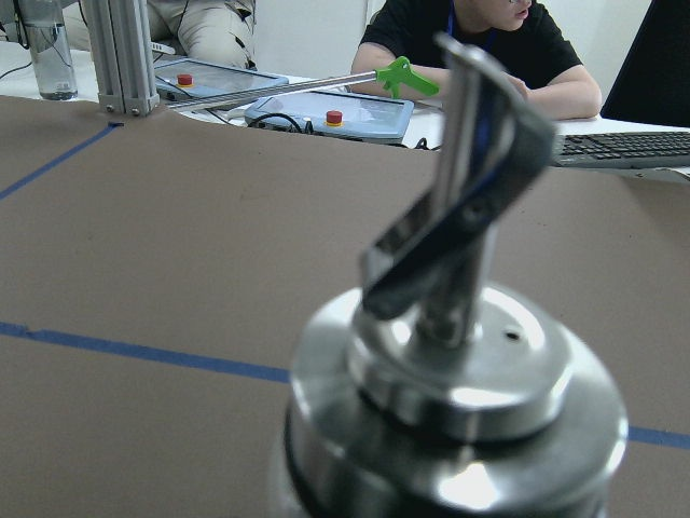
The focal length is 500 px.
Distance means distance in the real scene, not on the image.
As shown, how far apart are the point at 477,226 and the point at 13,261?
14.25 inches

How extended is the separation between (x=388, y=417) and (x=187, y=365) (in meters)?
0.18

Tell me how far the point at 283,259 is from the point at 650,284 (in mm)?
303

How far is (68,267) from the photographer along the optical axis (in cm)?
36.5

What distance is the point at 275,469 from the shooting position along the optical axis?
0.24 metres

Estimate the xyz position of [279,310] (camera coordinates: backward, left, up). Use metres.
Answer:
(-0.344, 0.046, -0.037)

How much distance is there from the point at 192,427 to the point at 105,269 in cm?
16.5

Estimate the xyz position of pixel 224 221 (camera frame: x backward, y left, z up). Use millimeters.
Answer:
(-437, 107, 31)

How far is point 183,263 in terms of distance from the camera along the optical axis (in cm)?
38.0

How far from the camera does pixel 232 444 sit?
0.831ft

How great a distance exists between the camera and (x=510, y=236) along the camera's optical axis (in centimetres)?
45.8

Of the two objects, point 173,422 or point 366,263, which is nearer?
point 366,263

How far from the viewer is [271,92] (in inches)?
36.62

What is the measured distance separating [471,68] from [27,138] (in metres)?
0.58

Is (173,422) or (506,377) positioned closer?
(506,377)

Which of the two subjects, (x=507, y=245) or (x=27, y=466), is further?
(x=507, y=245)

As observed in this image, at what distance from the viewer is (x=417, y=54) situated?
119.9 centimetres

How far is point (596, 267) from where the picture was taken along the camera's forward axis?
427mm

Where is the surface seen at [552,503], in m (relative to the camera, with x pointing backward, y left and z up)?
(-0.129, -0.054, -0.064)

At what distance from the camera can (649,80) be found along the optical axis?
2.106ft

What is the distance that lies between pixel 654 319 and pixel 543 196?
0.20 meters

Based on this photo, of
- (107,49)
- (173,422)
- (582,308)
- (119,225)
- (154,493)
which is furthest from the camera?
(107,49)

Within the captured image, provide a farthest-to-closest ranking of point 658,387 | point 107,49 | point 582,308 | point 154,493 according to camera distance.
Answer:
point 107,49
point 582,308
point 658,387
point 154,493
